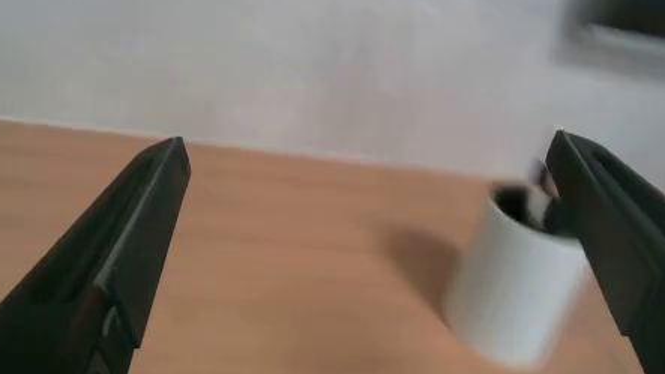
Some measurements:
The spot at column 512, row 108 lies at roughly 111.3 cm from the camera.
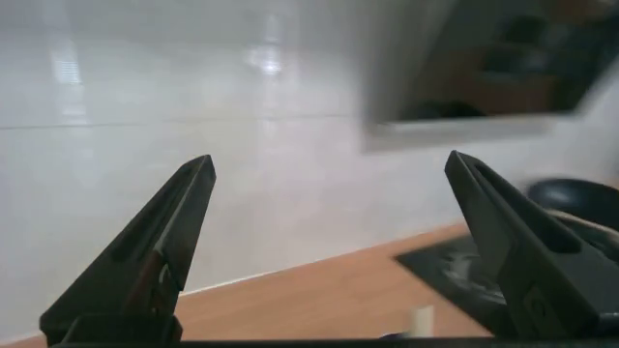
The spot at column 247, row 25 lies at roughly 62.1 cm from the camera.
